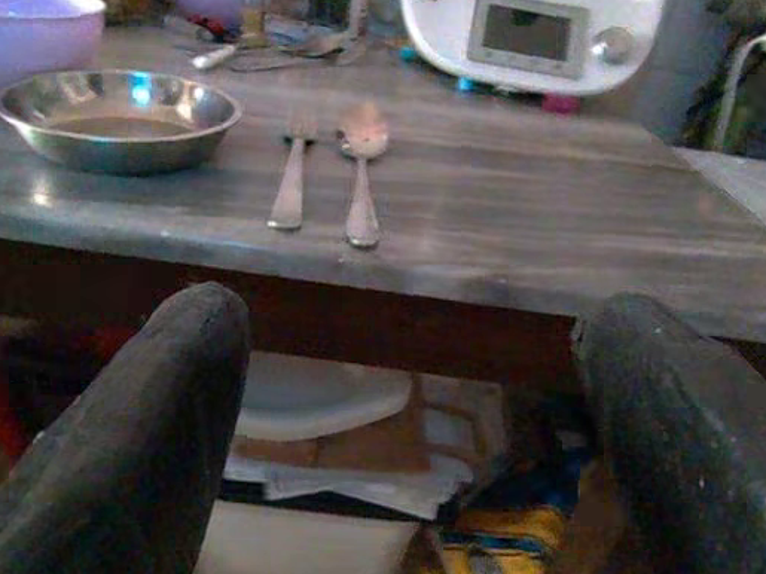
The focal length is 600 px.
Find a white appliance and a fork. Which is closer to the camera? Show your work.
White appliance: pixel (571, 31), depth ≈ 62.9 cm
Fork: pixel (301, 128), depth ≈ 43.2 cm
Comparison: 43.2 < 62.9
Closer to the camera: fork
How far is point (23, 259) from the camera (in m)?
0.310
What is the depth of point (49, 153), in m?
0.329
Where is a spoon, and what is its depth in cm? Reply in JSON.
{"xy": [363, 131], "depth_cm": 42.6}
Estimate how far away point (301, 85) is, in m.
0.561
